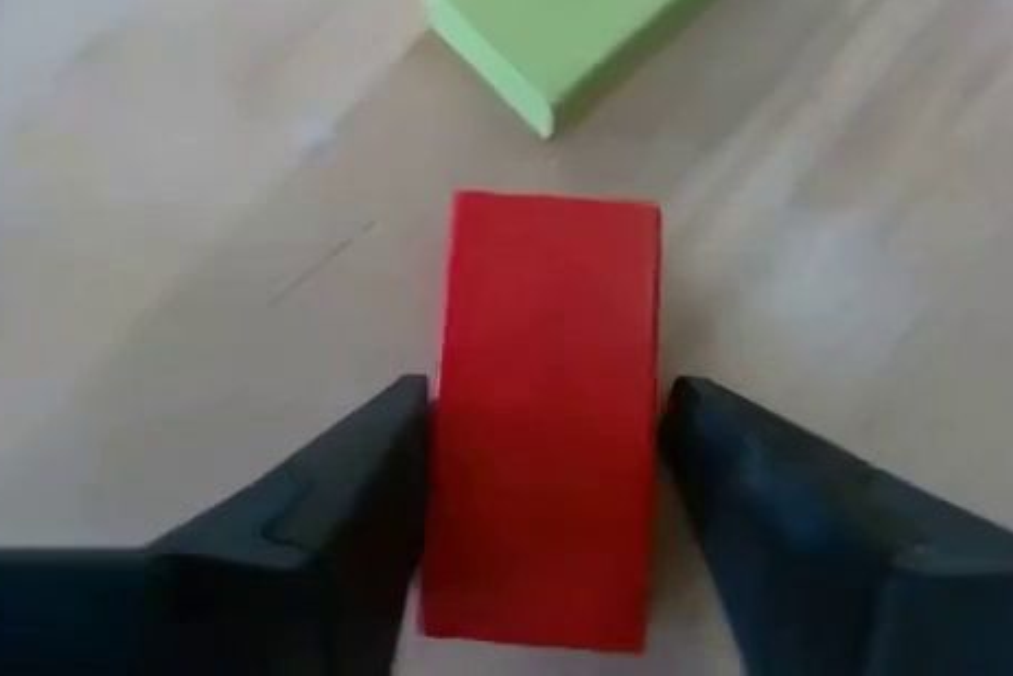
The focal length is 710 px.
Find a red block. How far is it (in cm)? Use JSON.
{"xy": [534, 563], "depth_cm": 8.8}
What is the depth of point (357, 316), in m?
0.111
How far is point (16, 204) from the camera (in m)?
0.117
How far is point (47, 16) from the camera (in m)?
0.122
